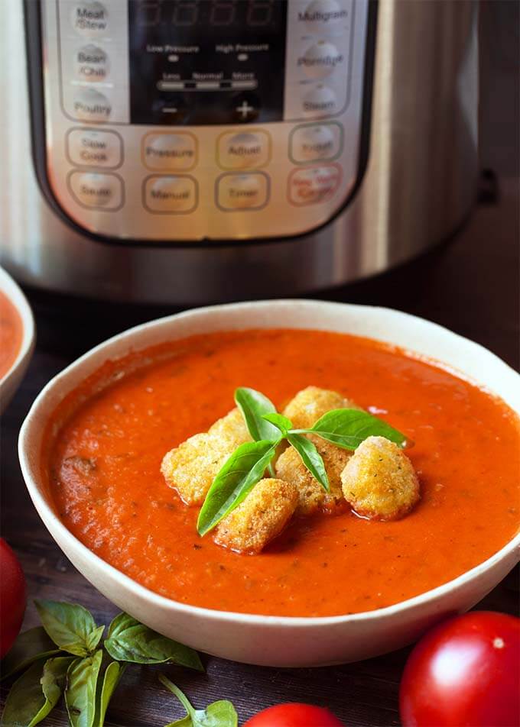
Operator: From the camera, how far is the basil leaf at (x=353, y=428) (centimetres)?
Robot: 49 centimetres
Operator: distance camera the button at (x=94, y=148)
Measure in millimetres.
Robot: 573 millimetres
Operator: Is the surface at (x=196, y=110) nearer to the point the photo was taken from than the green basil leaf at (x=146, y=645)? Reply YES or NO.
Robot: NO
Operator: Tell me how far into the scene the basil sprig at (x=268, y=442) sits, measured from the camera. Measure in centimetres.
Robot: 48 centimetres
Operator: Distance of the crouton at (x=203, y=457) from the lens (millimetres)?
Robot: 489 millimetres
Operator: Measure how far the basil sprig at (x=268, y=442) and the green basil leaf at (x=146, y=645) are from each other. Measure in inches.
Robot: 3 inches
